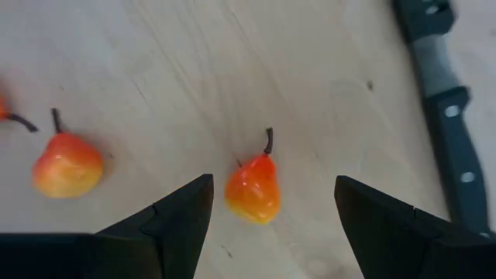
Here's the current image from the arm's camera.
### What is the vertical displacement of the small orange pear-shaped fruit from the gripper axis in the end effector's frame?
1.0 cm down

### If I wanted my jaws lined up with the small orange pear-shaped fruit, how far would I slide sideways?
0.8 cm to the left

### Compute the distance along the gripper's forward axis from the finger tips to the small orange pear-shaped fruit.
about 1.4 cm

